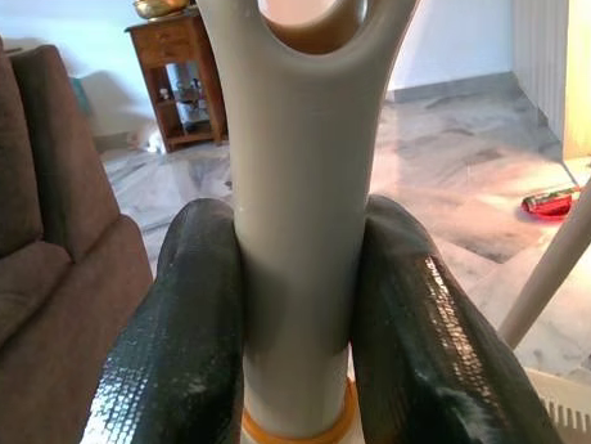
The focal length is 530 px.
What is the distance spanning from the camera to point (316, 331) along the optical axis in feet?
0.28

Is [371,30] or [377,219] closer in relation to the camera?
[371,30]

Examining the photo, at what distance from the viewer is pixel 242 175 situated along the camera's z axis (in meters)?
0.07

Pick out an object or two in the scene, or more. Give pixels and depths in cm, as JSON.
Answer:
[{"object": "broom handle", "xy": [306, 151], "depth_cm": 6.8}]

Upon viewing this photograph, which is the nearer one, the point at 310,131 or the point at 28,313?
the point at 310,131

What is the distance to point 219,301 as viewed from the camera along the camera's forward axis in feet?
0.22

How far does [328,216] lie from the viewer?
74 millimetres

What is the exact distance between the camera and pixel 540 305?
0.34 m

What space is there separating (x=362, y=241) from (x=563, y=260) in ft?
0.85

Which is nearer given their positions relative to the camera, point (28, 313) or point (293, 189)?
point (293, 189)

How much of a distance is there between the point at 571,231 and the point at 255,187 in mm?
267

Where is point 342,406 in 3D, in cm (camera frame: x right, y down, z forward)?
(0.9, 3.6, 10.5)

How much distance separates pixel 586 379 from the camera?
3.501 ft

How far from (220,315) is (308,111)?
28mm

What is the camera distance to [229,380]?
0.197ft

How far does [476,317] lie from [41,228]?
924 mm

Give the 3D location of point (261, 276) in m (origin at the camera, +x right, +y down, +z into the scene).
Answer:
(-0.005, 0.008, 0.080)

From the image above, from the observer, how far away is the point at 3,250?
0.81 m
